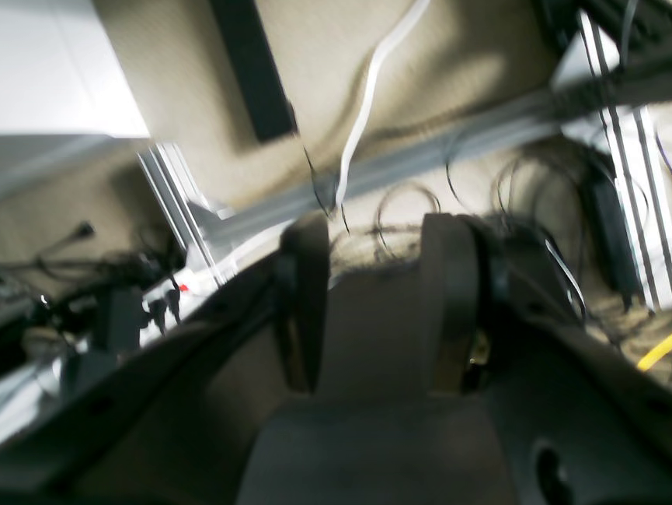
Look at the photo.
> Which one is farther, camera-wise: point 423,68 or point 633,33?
point 423,68
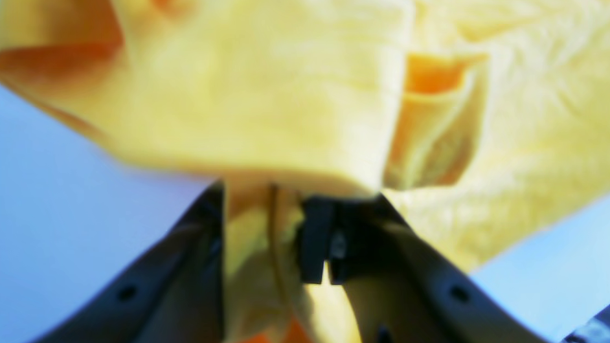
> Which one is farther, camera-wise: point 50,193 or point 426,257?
point 50,193
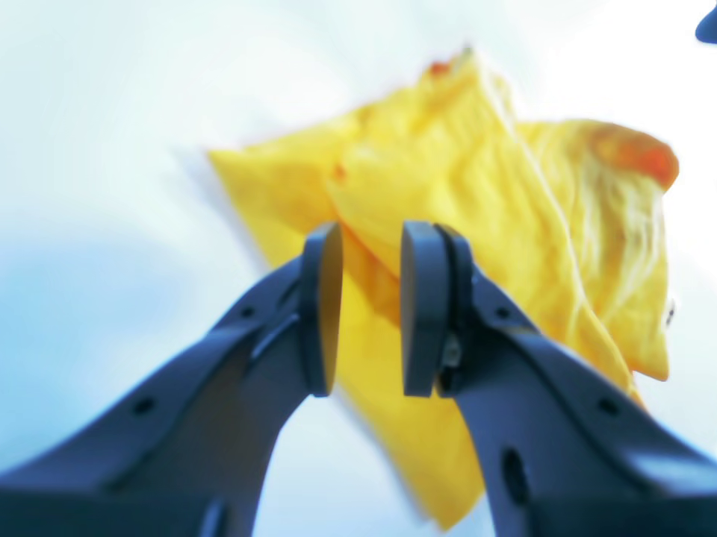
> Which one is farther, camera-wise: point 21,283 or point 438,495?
point 438,495
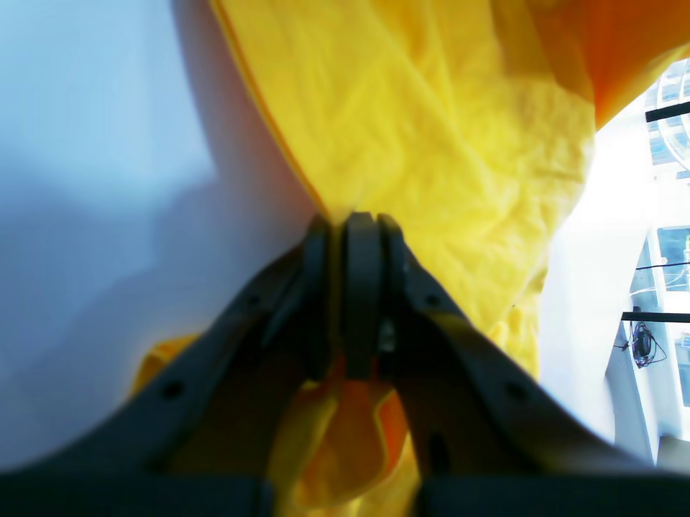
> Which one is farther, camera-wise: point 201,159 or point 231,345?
point 201,159
